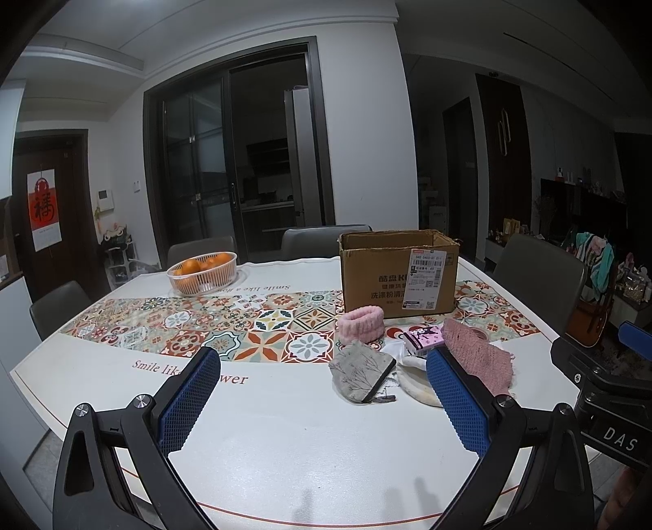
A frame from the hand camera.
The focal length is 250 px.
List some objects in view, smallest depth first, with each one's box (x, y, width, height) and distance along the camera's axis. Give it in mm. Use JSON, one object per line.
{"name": "pink knitted cloth", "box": [442, 318, 71, 78], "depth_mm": 280}
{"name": "gray fabric pouch", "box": [329, 341, 67, 62], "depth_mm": 334}
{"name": "pink patterned packet", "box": [403, 325, 42, 33], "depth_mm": 364}
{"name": "pink knitted cloth", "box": [337, 306, 48, 39], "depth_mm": 411}
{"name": "cardboard box", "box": [339, 230, 120, 88], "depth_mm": 451}
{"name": "orange fruit", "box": [177, 277, 21, 17], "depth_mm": 684}
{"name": "white plastic basket", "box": [166, 252, 71, 44], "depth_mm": 704}
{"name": "orange fruit", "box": [181, 258, 20, 17], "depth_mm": 738}
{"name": "orange fruit", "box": [212, 252, 19, 14], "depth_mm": 807}
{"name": "dark gray chair", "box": [281, 225, 90, 36], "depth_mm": 955}
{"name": "dark gray chair", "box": [167, 236, 69, 31], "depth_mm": 987}

